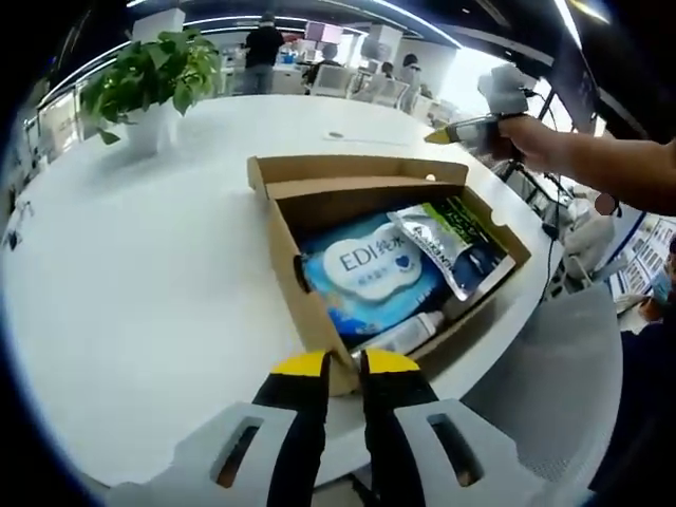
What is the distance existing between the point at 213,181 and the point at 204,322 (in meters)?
0.248

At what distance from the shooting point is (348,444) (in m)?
0.137

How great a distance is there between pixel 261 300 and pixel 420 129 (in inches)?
40.05

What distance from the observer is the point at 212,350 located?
0.163 m

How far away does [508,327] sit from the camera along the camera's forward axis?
10.04 inches

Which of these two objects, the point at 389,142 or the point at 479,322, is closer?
the point at 479,322

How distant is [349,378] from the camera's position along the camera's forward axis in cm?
10.4

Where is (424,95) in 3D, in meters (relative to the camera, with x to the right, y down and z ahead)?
(1.590, -3.195, 3.535)

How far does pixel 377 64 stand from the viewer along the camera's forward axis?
8.908 ft

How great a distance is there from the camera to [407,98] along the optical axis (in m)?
2.970

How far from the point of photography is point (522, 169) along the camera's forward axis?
707 millimetres

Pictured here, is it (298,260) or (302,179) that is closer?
(298,260)

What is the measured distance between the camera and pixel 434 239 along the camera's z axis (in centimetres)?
22.7

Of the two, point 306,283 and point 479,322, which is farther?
point 479,322

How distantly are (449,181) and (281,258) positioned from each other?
0.998 ft

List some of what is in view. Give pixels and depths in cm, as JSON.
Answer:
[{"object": "open shoe box", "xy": [277, 227], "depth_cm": 17.5}, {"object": "blue wipes pack", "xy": [370, 277], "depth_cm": 21.4}, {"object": "green-and-silver pouch", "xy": [448, 241], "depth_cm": 23.1}, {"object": "white tube", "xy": [410, 334], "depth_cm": 18.9}]

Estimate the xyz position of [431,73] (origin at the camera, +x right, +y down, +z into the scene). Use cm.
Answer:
(196.3, -411.5, 362.6)

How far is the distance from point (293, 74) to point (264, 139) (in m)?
2.748
